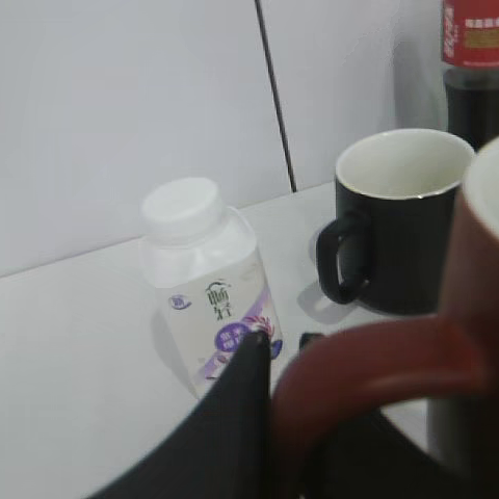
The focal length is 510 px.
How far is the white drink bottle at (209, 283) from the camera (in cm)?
24.6
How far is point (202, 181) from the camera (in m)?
0.254
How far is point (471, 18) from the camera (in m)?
0.307
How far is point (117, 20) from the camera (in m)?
0.352
